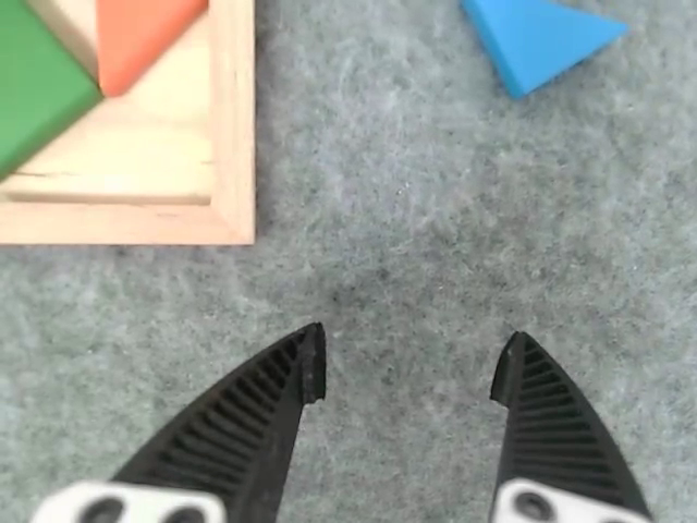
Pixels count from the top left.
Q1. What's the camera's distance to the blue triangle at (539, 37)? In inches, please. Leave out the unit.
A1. 5.1

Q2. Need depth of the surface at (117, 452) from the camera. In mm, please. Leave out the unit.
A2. 132

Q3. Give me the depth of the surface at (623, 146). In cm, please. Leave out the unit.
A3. 14.6

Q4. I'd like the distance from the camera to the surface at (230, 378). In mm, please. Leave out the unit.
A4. 102

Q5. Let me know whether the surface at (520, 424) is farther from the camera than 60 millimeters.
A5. Yes.

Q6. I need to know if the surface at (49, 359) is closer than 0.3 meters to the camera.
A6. Yes.

